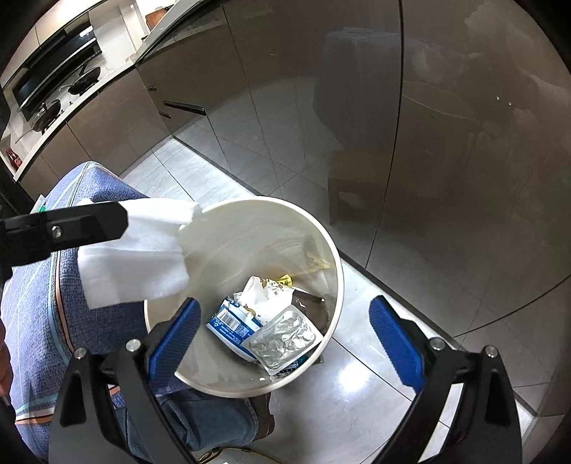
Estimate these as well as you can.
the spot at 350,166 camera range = 0.36 m
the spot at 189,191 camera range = 1.03 m
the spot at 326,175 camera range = 0.43 m
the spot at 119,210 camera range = 0.08 m
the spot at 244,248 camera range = 0.29 m
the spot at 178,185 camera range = 1.08 m
